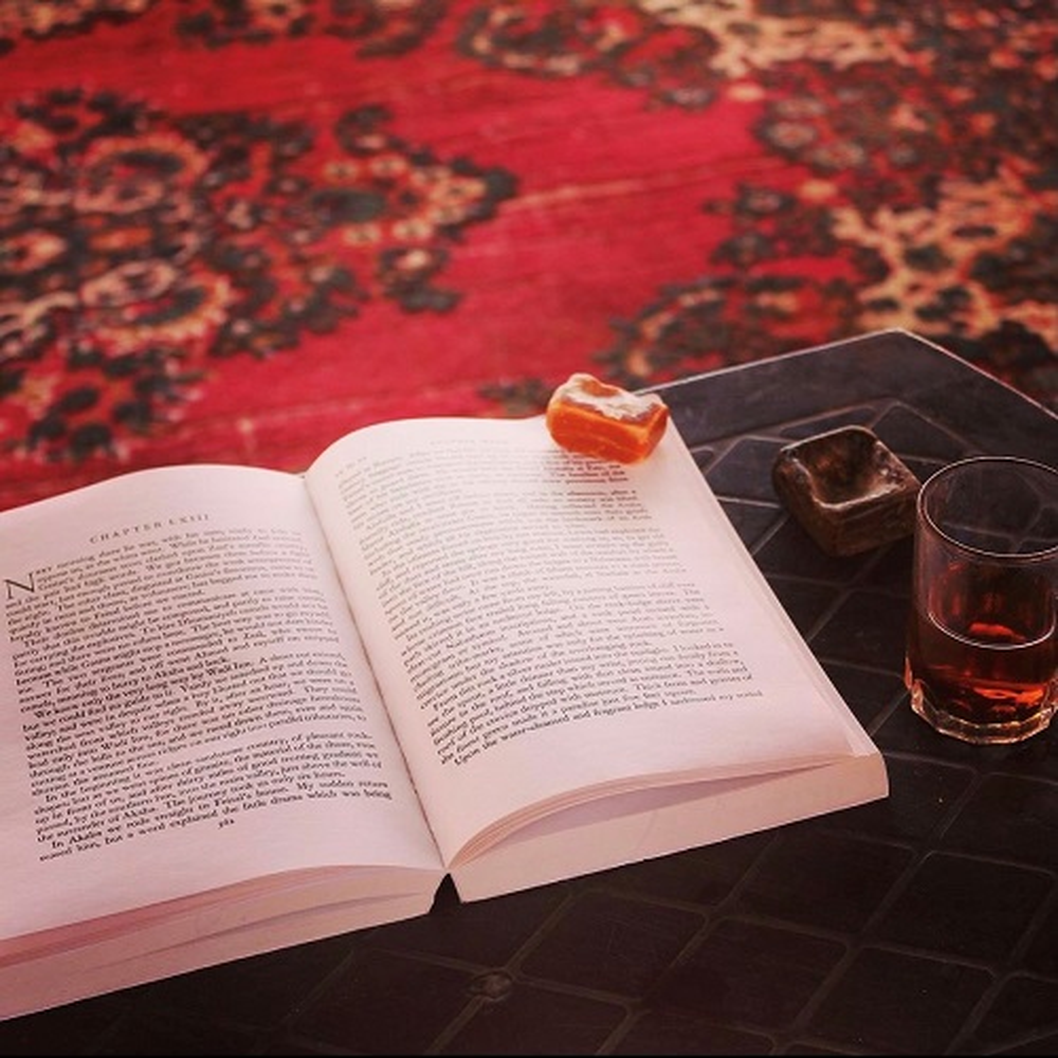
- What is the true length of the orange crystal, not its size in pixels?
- In the real world, the longest dimension of the orange crystal is about 4.0 cm.
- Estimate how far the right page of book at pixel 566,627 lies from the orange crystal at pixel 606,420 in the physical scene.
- Measured in 3D, the distance from the orange crystal at pixel 606,420 to the right page of book at pixel 566,627 is 10.4 cm.
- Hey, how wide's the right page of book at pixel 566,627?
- Width-wise, the right page of book at pixel 566,627 comes in at 15.1 cm.
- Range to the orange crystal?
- The orange crystal appears at a camera distance of 85.7 cm.
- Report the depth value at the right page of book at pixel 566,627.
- The depth at the right page of book at pixel 566,627 is 77.9 cm.
